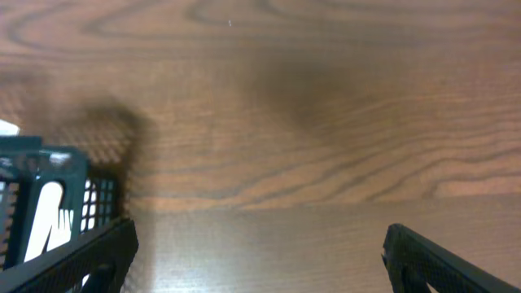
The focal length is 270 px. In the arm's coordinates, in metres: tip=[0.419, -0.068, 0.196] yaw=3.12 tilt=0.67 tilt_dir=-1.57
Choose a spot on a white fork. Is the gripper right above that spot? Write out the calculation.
White fork: pixel (62, 225)
Where the gripper would land: (261, 220)
Offset right in the image ≈ -0.220 m
Offset up in the image ≈ -0.007 m
Image right, in the arm's axes = (cos(yaw), sin(yaw)) = (cos(3.12), sin(3.12)) = (-1.000, 0.022)
Image up, in the arm's axes = (-sin(yaw), cos(yaw)) = (-0.022, -1.000)
Move = offset right · image right + offset up · image up = -0.220 · (-1.000, 0.022) + (-0.007) · (-0.022, -1.000) = (0.220, 0.002) m
Target = tip + move = (0.419, -0.068) + (0.220, 0.002) = (0.639, -0.066) m
Length of the move = √(0.220² + 0.002²) = 0.220 m
Lined up (within 0.02 m)? 0.220 ≥ 0.02, so no
